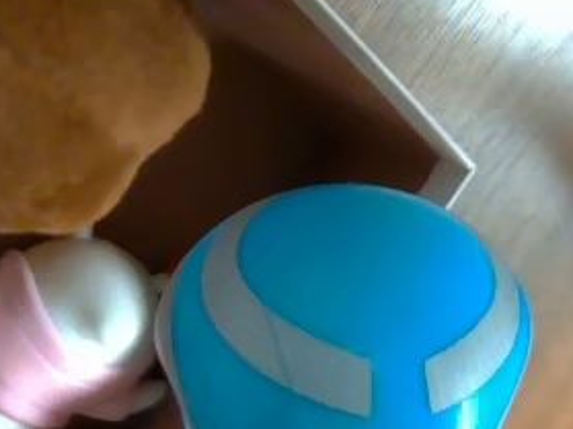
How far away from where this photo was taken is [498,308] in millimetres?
77

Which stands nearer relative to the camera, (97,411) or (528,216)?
(97,411)

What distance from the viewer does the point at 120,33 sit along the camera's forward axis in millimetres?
144

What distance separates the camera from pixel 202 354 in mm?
76

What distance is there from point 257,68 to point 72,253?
0.088 metres

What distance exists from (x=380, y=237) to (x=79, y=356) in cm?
13.0

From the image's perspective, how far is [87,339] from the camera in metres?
0.188

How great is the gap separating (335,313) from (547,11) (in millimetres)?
257

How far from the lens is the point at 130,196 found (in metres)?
0.230

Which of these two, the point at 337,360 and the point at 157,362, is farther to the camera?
the point at 157,362

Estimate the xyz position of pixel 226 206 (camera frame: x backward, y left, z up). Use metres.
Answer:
(-0.243, 0.021, 0.003)

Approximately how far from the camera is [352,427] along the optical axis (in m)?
0.069

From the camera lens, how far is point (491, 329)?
7.5 cm

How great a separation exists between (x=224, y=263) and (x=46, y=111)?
0.074m

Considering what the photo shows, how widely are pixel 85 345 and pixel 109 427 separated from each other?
0.065 meters

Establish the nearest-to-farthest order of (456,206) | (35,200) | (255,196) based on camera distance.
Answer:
(35,200)
(255,196)
(456,206)

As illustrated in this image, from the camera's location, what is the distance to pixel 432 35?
265 mm

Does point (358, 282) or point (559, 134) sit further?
point (559, 134)

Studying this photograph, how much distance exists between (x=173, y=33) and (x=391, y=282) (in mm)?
100

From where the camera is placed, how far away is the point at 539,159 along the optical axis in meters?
0.301

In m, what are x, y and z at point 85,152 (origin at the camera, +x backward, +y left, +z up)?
(-0.147, 0.042, 0.013)

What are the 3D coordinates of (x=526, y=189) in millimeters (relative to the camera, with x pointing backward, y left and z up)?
(-303, -112, 11)

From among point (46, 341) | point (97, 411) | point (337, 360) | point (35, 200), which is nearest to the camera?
point (337, 360)
